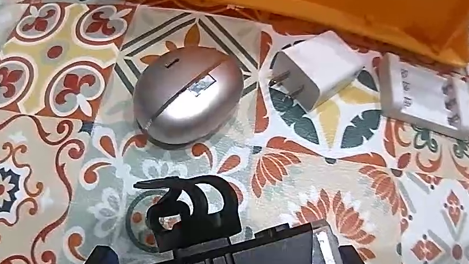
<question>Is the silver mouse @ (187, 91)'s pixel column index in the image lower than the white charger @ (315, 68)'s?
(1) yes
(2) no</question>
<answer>(1)</answer>
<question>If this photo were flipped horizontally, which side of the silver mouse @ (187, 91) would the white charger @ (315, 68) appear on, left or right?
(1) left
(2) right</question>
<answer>(1)</answer>
